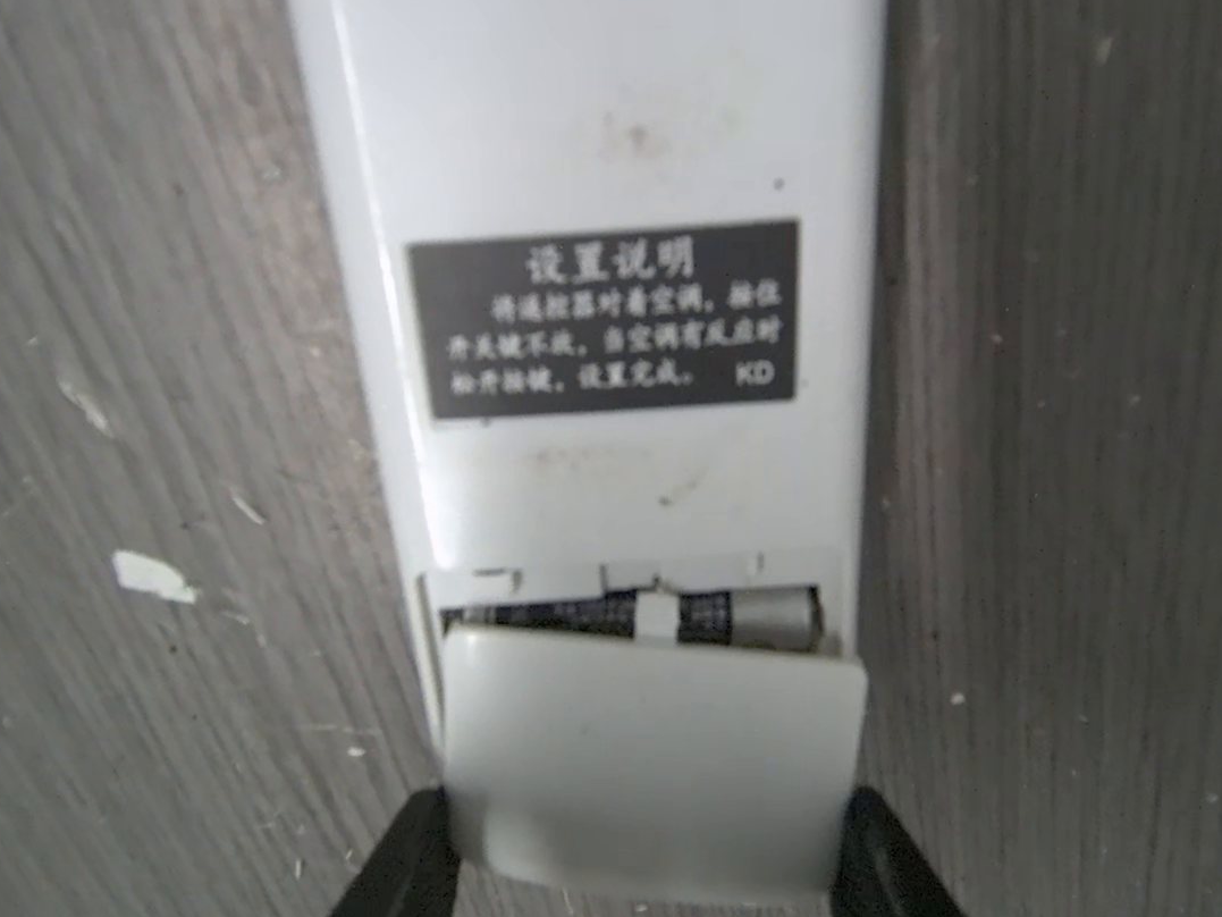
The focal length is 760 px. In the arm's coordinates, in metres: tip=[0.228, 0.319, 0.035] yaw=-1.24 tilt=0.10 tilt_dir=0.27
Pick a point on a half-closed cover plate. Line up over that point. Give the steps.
Half-closed cover plate: at (652, 740)
Spot straight below the gripper: (637, 830)
Offset right in the image ~ 0.001 m
Offset up in the image ~ 0.019 m
Image right, in the arm's axes = (cos(yaw), sin(yaw)) = (cos(-1.24), sin(-1.24)) = (0.325, -0.946)
Image up, in the arm's axes = (-sin(yaw), cos(yaw)) = (0.946, 0.325)
Move = offset right * image right + offset up * image up = 0.001 * (0.325, -0.946) + 0.019 * (0.946, 0.325) = (0.018, 0.005) m
Goal = tip + move = (0.228, 0.319) + (0.018, 0.005) = (0.246, 0.324) m
Length of the move = sqrt(0.018**2 + 0.005**2) = 0.019 m
Lined up to begin with (within 0.02 m)? 0.019 < 0.02, so yes
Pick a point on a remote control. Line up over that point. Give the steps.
Remote control: at (581, 0)
Spot straight below the gripper: (637, 830)
Offset right in the image ~ -0.005 m
Offset up in the image ~ 0.087 m
Image right, in the arm's axes = (cos(yaw), sin(yaw)) = (cos(-1.24), sin(-1.24)) = (0.325, -0.946)
Image up, in the arm's axes = (-sin(yaw), cos(yaw)) = (0.946, 0.325)
Move = offset right * image right + offset up * image up = -0.005 * (0.325, -0.946) + 0.087 * (0.946, 0.325) = (0.081, 0.033) m
Goal = tip + move = (0.228, 0.319) + (0.081, 0.033) = (0.309, 0.352) m
Length of the move = sqrt(0.081**2 + 0.033**2) = 0.087 m
Lined up to begin with (within 0.02 m)? 0.087 >= 0.02, so no
